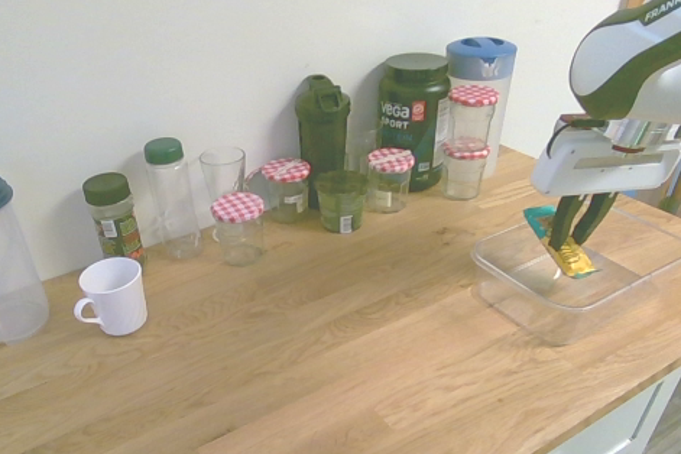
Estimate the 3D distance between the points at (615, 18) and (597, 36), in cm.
2.0
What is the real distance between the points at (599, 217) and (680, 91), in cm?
26.1
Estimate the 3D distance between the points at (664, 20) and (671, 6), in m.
0.011
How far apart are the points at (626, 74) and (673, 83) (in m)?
0.049
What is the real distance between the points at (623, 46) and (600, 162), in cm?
21.0
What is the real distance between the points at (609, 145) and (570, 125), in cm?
6.0
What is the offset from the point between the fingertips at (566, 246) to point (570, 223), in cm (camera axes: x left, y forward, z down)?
1.7, -4.5, -2.7
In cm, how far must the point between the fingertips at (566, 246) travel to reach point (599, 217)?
5.8
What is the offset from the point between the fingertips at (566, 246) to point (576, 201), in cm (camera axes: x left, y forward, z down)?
2.2, -6.9, -5.3
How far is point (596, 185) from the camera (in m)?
0.713
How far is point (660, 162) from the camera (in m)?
0.717
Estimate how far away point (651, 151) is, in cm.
69.9
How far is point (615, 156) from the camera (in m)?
0.693
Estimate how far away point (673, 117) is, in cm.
55.2
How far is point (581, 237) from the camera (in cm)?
78.9
